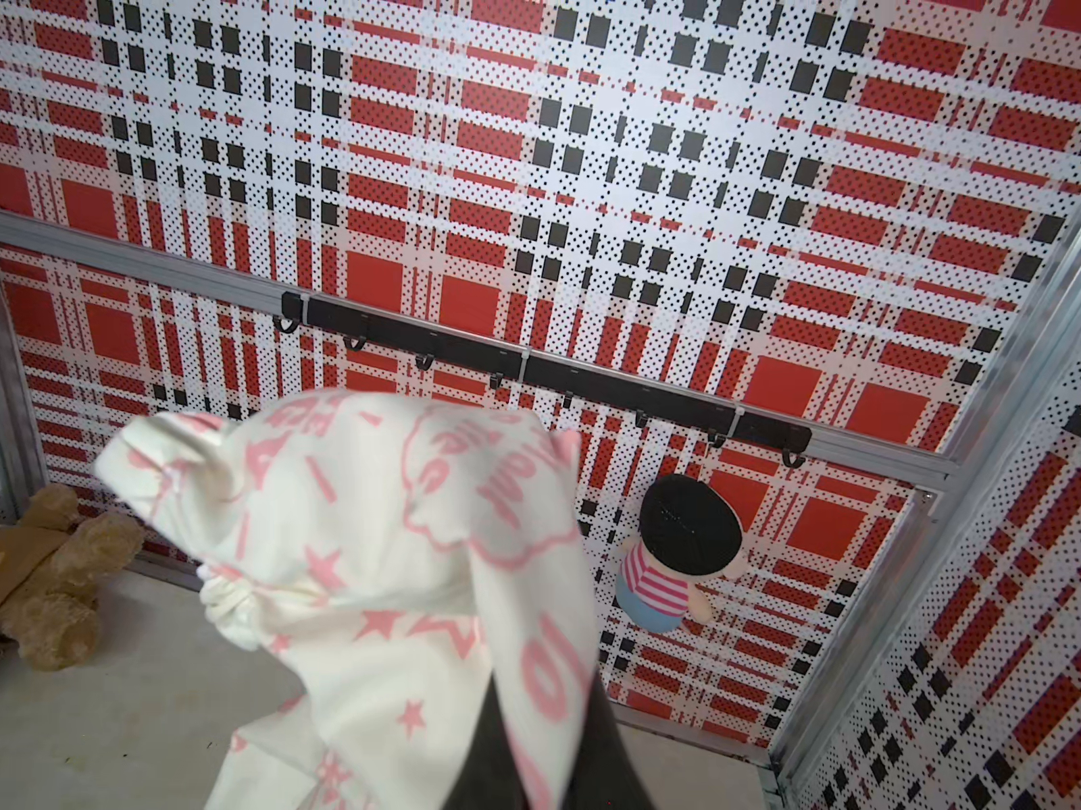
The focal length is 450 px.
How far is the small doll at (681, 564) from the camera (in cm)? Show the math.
True size ≈ 16.5 cm
Opposite edges: (655, 632), (712, 489)
Size in pixels = √((712 - 655)² + (632 - 489)²) = 154 px
Depth = focal length · true size / size in pixels = 450 · 16.5 / 154 = 48.2 cm
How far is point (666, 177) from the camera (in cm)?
45.4
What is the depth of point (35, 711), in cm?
51.6
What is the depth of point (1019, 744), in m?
0.392
